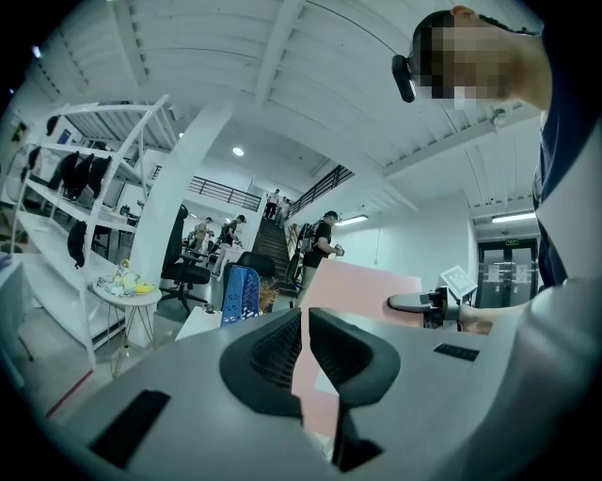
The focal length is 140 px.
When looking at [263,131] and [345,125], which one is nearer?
[345,125]

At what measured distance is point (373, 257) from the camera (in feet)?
10.377

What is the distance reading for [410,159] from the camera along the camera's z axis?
147.8 cm

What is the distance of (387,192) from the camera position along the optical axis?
2.463 metres

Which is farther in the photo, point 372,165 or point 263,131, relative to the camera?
point 263,131

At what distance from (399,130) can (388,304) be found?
197.4 cm

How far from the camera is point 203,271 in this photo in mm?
1423

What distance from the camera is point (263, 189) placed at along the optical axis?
7.143m

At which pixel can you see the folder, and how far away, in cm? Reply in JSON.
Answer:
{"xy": [362, 287], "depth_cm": 26.5}

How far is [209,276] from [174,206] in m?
0.835

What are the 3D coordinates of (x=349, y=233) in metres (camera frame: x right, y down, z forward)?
(1.418, -0.153, 4.186)

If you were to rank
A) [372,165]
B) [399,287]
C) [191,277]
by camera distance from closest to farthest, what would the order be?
[399,287] → [191,277] → [372,165]

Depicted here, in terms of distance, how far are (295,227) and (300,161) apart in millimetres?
3365

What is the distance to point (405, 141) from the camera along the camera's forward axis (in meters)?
1.336

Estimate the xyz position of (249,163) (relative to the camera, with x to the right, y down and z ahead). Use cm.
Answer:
(-258.2, -366.0, 627.2)

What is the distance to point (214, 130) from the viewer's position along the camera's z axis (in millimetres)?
1151

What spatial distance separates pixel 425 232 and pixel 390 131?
6.238 ft

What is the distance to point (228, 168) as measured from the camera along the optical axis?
19.900ft
